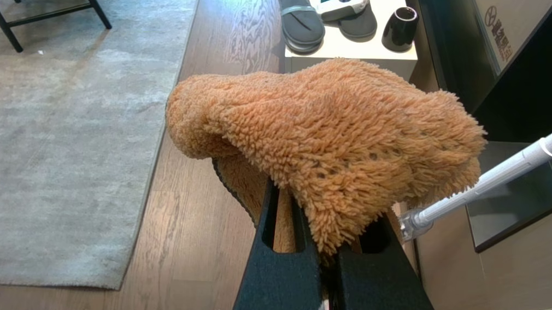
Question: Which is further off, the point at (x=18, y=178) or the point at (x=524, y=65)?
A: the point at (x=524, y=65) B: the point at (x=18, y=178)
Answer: B

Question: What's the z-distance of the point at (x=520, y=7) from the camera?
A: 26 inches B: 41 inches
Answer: A

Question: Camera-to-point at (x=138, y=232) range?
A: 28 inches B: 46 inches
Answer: B

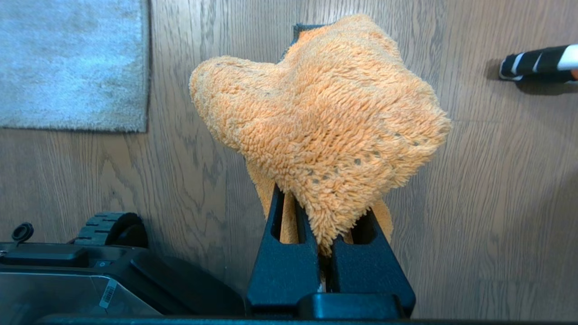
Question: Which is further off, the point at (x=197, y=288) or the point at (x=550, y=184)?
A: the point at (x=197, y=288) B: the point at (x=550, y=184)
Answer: B

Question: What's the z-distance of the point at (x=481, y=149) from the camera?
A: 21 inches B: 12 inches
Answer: A

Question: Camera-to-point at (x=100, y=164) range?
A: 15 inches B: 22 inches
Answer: B

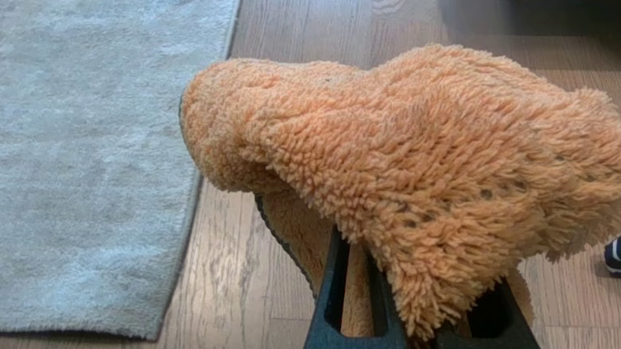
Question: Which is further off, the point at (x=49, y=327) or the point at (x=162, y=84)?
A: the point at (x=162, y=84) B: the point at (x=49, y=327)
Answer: A

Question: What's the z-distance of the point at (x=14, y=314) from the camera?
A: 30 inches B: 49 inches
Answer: A

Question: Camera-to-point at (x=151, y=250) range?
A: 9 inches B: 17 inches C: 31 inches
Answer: C

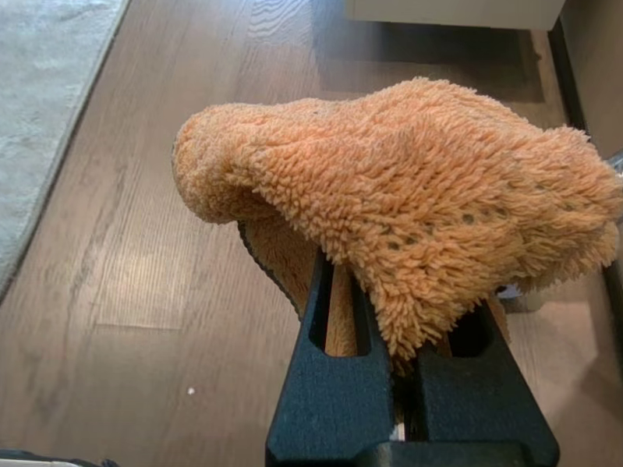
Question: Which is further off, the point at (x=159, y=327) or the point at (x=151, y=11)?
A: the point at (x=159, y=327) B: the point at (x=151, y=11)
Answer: B

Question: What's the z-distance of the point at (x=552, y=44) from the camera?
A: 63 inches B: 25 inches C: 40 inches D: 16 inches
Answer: C

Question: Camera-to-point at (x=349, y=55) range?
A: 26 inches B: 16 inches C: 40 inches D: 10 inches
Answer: C

